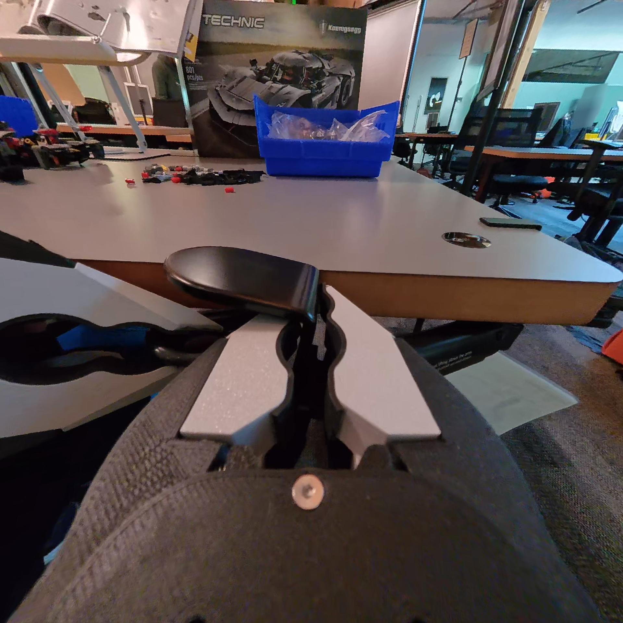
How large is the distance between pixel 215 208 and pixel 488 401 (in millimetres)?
468

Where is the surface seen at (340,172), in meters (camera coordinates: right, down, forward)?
(0.048, -0.227, 0.426)

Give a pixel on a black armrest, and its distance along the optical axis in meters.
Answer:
[236,276], 0.108 meters

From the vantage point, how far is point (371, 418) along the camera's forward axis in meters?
0.07

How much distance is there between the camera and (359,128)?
0.47 metres

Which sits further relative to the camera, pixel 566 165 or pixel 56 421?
pixel 566 165

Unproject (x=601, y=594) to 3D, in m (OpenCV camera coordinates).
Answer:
(0.639, 0.625, 0.576)

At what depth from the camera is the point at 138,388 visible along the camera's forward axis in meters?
0.11

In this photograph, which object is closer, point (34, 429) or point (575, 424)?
point (34, 429)

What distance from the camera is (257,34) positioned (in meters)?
0.53

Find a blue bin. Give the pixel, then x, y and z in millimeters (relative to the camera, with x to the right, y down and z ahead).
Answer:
(323, 158), at (19, -238, 407)

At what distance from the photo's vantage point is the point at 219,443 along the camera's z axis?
0.202 ft

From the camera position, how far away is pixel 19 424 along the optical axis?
93mm

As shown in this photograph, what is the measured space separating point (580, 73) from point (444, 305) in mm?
7960

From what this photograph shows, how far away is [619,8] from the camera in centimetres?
429.9

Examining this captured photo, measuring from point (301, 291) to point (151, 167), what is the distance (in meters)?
0.45

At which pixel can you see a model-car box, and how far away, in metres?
[279, 67], 0.555 metres

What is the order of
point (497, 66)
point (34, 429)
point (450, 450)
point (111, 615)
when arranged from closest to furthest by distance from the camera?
point (111, 615) < point (450, 450) < point (34, 429) < point (497, 66)

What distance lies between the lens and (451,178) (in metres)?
4.18
